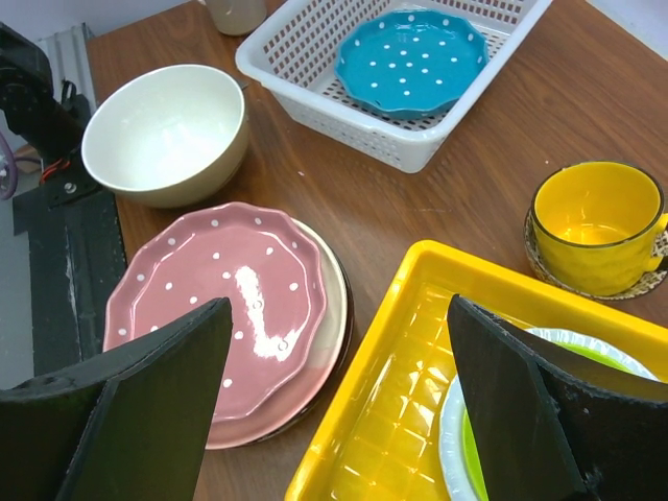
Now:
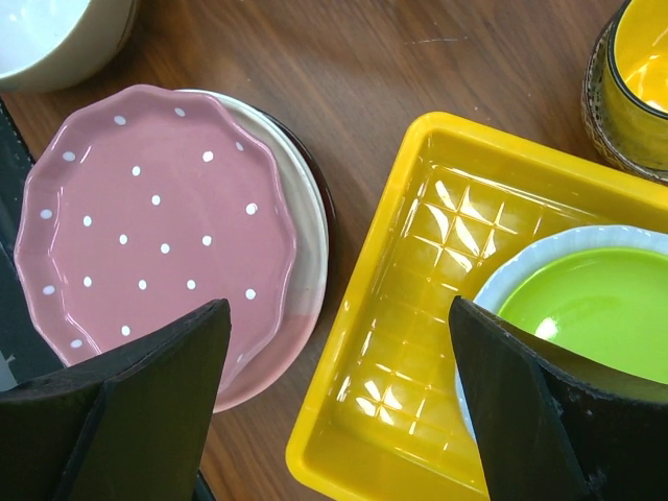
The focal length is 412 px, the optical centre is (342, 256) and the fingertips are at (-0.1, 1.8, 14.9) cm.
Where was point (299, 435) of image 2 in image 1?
[300, 474]
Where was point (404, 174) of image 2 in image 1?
[403, 280]
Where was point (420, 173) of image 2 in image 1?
[416, 288]
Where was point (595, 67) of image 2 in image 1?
[529, 224]
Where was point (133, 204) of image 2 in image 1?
[207, 277]
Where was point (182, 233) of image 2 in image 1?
[238, 299]
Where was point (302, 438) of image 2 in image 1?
[302, 480]
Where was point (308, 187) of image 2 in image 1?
[338, 277]
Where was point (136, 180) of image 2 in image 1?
[214, 261]
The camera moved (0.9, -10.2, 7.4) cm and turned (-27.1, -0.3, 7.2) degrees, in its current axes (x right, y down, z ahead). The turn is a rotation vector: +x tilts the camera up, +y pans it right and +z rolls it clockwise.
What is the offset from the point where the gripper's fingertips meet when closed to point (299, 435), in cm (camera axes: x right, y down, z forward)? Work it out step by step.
In image 1: (300, 474)
Lens distortion: small
Without the rotation = (300, 474) rotated by (27.1, 0.3, -7.2) degrees = (320, 265)
Shift in y = 265 - 435 = -170 px
Pixels from centre = 265 - 256 = 9 px
Depth = (focal length × move down - pixels from centre × move ahead) / shift = (412 × (-10.2) - 9 × 7.4) / (-170) = (-4202.4 - 66.6) / (-170) = -4269 / (-170) = 25.1 cm
Right of the camera = (x - centre x) × depth / focal length = (299 - 342) × 25.1 / 412 = -2.6 cm
Down from the camera = (y - centre y) × depth / focal length = (435 - 256) × 25.1 / 412 = 10.9 cm
From the fingertips = (right, down, depth) - fingertips = (-2.6, 10.9, 25.1) - (-0.1, 1.8, 14.9) = (-2.5, 9.1, 10.2) cm
Between the fingers? no
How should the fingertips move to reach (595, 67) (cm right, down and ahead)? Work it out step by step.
In image 1: (529, 224)
Lens distortion: small
Without the rotation = (529, 224) rotated by (27.1, 0.3, -7.2) degrees = (547, -27)
Shift in y = -27 - 67 = -94 px
Pixels from centre = -27 - 256 = -283 px
Depth = (focal length × move down - pixels from centre × move ahead) / shift = (412 × (-10.2) - (-283) × 7.4) / (-94) = (-4202.4 - (-2094.2)) / (-94) = -2108.2 / (-94) = 22.4 cm
Right of the camera ≈ 14.0 cm
Down from the camera ≈ -10.5 cm
From the fingertips = (right, down, depth) - fingertips = (14.0, -10.5, 22.4) - (-0.1, 1.8, 14.9) = (14.1, -12.3, 7.5) cm
Between the fingers? no
